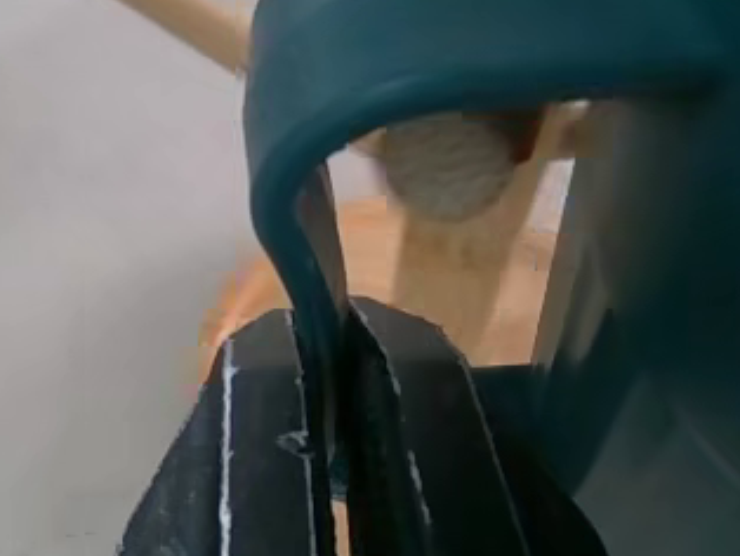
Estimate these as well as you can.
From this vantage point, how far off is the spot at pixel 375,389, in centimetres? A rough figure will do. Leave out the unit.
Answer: 8
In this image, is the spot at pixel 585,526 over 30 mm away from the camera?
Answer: yep
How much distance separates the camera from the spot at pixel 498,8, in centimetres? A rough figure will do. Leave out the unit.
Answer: 6
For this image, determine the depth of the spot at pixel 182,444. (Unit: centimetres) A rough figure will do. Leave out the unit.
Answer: 7
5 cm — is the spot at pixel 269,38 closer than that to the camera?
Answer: nope
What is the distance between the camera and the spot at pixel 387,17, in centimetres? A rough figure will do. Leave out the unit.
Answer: 6
